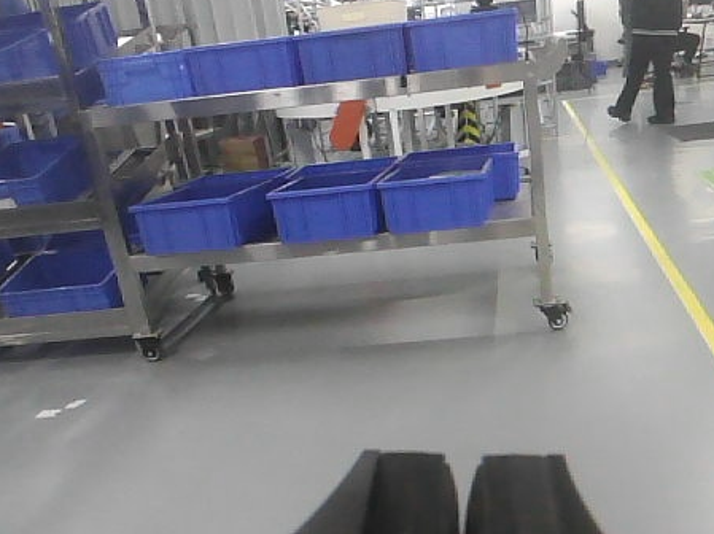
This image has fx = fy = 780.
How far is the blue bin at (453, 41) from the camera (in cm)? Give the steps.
Actual span ≈ 33.3 cm
Opposite edges: (409, 47), (516, 34)
Apparent span = sqrt((516 - 409)^2 + (47 - 34)^2) = 108 px
Distance from the camera = focal length * actual span / apparent span = 780 * 33.3 / 108 = 240.5 cm
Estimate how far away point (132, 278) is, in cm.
275.4
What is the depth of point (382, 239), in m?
2.527
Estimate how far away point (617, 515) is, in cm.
164.2
